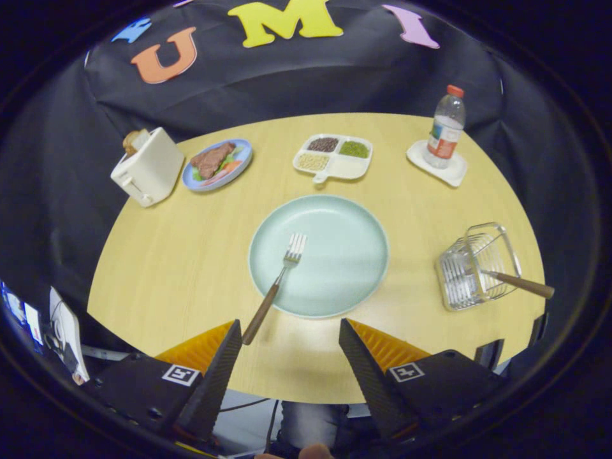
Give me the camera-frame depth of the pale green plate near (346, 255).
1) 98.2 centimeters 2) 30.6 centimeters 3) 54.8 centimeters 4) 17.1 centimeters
2
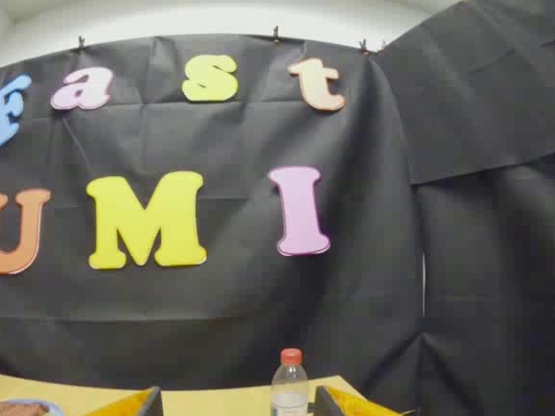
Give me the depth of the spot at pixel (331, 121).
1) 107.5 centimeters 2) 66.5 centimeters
1
